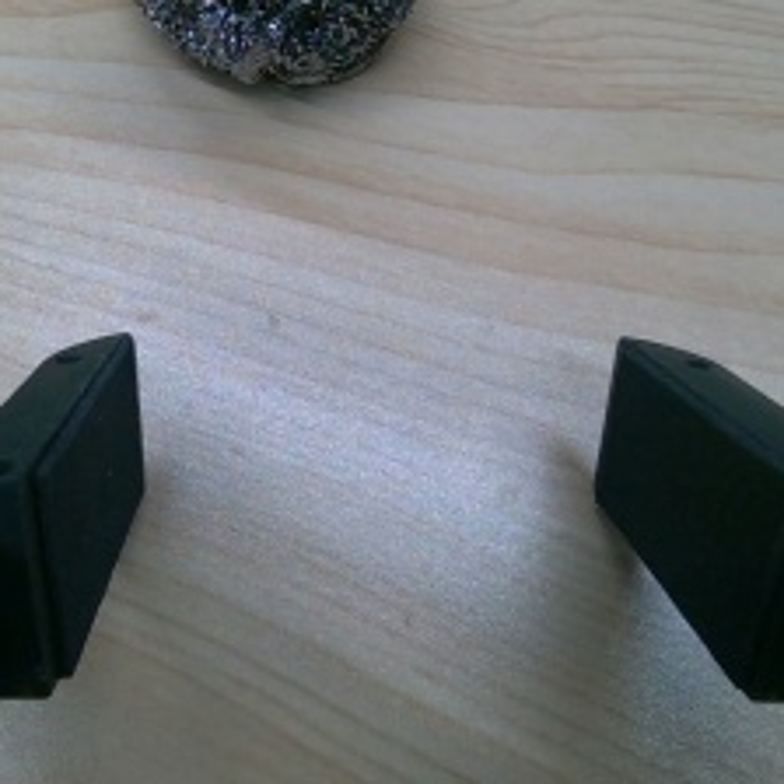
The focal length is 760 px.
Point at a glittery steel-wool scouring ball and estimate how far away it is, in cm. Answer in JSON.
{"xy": [281, 1], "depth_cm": 12.0}
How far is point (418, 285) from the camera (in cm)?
12.2
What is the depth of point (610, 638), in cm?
9.7
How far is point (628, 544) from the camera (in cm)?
9.4
